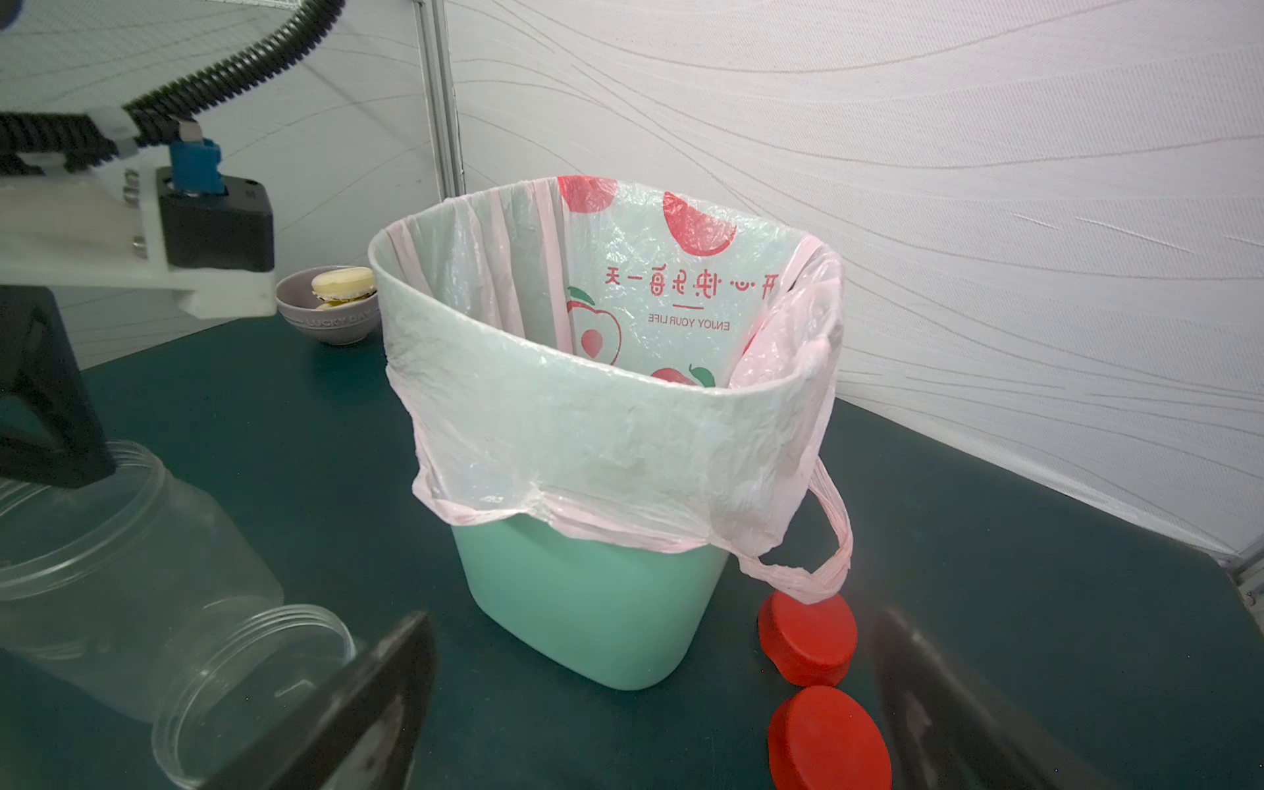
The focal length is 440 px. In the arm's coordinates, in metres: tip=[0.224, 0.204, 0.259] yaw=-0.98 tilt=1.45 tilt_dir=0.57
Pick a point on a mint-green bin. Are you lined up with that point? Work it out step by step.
Mint-green bin: at (587, 617)
Where the gripper would land if it went straight down: below the picture
Offset right in the picture ~ -0.017 m
Offset up in the picture ~ 0.098 m
Picture right, in the arm's axes = (cos(yaw), sin(yaw)) = (cos(-0.98), sin(-0.98)) = (0.557, -0.830)
Picture up, in the arm's axes = (-sin(yaw), cos(yaw)) = (0.830, 0.557)
Move = offset right * picture right + offset up * picture up = -0.017 * (0.557, -0.830) + 0.098 * (0.830, 0.557) = (0.072, 0.069) m
Goal = tip + move = (0.224, 0.204) + (0.072, 0.069) = (0.296, 0.273) m
Length of the move = sqrt(0.072**2 + 0.069**2) = 0.100 m
Lined up (within 0.02 m)? 0.100 >= 0.02, so no
